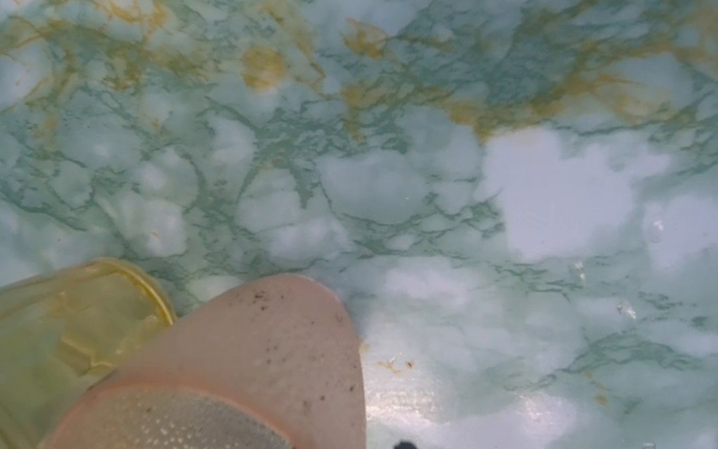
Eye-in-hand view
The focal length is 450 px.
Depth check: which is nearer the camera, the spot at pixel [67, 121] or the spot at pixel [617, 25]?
the spot at pixel [617, 25]

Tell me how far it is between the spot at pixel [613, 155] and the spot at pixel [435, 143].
approximately 5.5cm

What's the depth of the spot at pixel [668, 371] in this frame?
approximately 16.2cm

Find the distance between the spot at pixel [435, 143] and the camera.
approximately 14.9cm

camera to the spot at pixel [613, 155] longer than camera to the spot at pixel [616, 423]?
no

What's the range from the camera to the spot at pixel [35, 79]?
approximately 15.8cm

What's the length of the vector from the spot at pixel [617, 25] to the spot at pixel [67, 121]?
approximately 18.7cm

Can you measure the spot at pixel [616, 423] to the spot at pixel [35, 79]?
approximately 24.2cm

